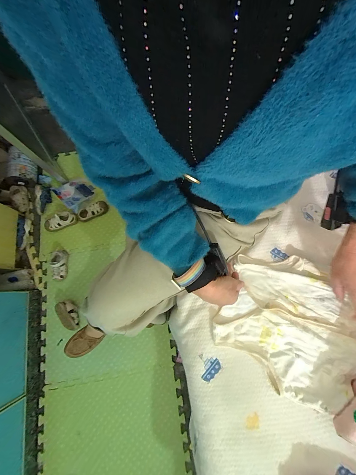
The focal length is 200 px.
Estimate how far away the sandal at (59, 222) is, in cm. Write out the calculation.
Opposite edges: (44, 226), (76, 214)
Actual size ≈ 17.0 cm
Size in the image = √((76 - 44)² + (226 - 214)²) = 34 px
Distance = focal length × actual size / size in the image = 200 × 17.0 / 34 = 100.0 cm
